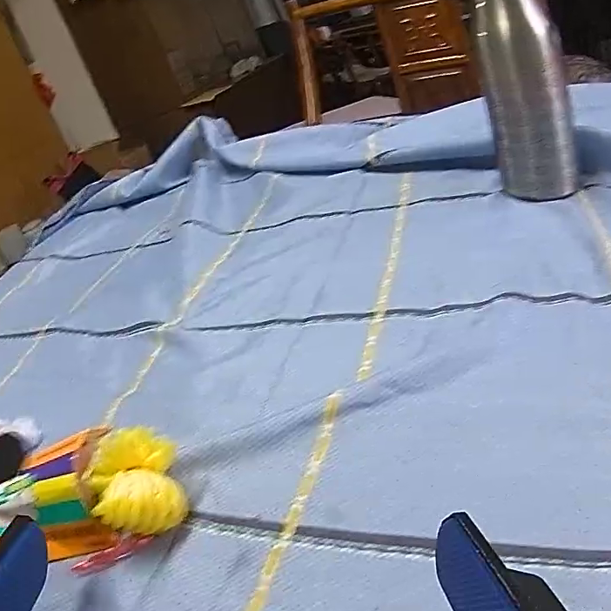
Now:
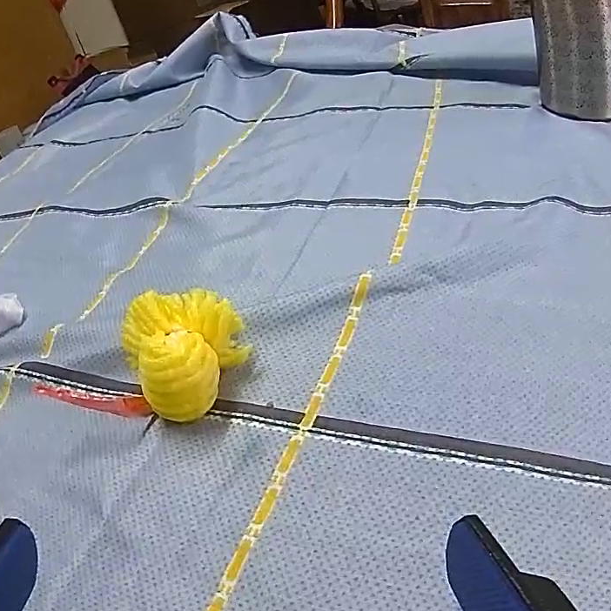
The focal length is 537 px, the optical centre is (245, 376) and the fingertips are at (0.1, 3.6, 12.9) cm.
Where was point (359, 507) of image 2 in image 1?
[332, 601]
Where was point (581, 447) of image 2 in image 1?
[525, 533]
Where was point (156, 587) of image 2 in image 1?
out of view
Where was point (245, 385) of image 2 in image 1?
[235, 501]
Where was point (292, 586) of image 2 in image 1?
out of view
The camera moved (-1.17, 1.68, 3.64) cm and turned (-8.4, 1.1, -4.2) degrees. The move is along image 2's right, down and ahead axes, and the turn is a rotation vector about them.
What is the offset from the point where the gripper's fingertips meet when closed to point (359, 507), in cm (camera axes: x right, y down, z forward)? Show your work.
Match in image 1: (332, 601)
Lens distortion: large, but it mostly cancels out here
Without the rotation = (332, 601) rotated by (8.4, -1.1, 4.2) degrees = (304, 518)
Disparity in x = 304 − 359 = -55 px
Pixels from centre = 304 − 245 = 59 px
Depth = (focal length × move right − pixels from centre × move ahead) ÷ disparity = (537 × (-1.17) − 59 × 3.64) ÷ (-55) = (-628.29 − 214.76) ÷ (-55) = -843.05 ÷ (-55) = 15.3 cm
Right of the camera ≈ 3.4 cm
Down from the camera ≈ 3.9 cm
Offset = (right, down, depth) − fingertips = (3.4, 3.9, 15.3) − (0.1, 3.6, 12.9) = (3.3, 0.3, 2.4) cm
If I closed now, would that point be between the fingertips? no
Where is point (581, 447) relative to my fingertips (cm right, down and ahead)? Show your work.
Match in image 1: (525, 533)
Lens distortion: too large to triangulate
Depth ≈ 14.8 cm
Right of the camera ≈ 10.9 cm
Down from the camera ≈ 2.3 cm
Offset = (right, down, depth) − fingertips = (10.9, 2.3, 14.8) − (0.1, 3.6, 12.9) = (10.8, -1.3, 1.9) cm
If I closed now, would that point be between the fingertips? no
